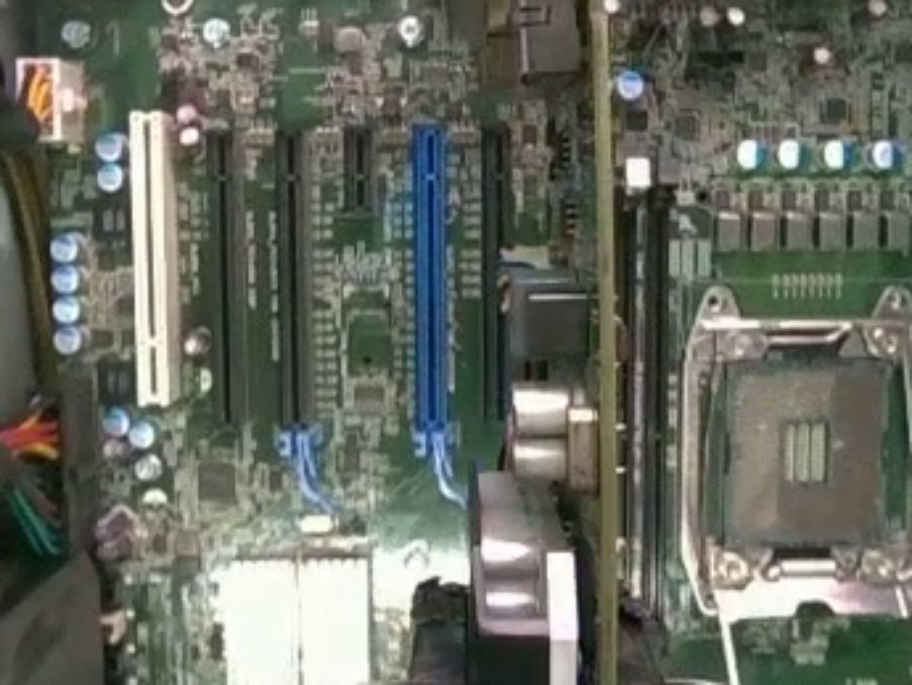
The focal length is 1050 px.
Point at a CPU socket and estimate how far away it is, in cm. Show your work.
Location: (804, 506)
Opposite edges: (804, 321), (804, 604)
Apparent span = 604 − 321 = 283 px
True span ≈ 8.7 cm
Distance from the camera = focal length × true span ÷ apparent span = 1050 × 8.7 ÷ 283 = 32.3 cm
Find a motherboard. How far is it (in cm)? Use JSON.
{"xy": [323, 236], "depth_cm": 31.5}
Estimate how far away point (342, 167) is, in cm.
31.3
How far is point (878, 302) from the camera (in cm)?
31.8
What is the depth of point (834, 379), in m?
0.319
